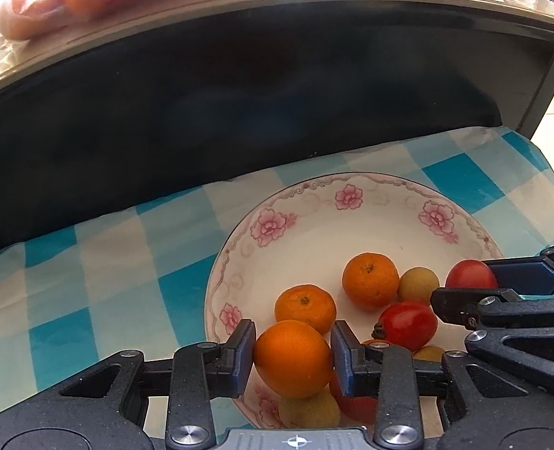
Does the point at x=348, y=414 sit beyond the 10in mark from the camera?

No.

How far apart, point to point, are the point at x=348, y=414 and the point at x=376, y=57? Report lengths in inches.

roughly 9in

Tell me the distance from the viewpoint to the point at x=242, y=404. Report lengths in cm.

Close to 15cm.

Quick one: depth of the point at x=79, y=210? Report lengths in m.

That's 0.25m.

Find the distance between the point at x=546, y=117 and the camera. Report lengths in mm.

The point at x=546, y=117 sits about 779mm away.

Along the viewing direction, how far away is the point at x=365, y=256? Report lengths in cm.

Looks like 20cm.

